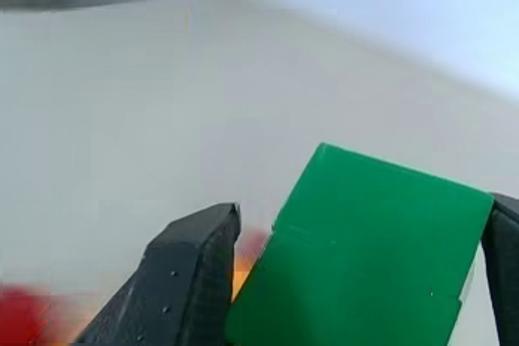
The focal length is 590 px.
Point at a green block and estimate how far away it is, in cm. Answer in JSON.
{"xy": [345, 310], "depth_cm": 8.8}
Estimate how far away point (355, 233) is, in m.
0.095
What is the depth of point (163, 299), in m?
0.068
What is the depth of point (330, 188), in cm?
10.1
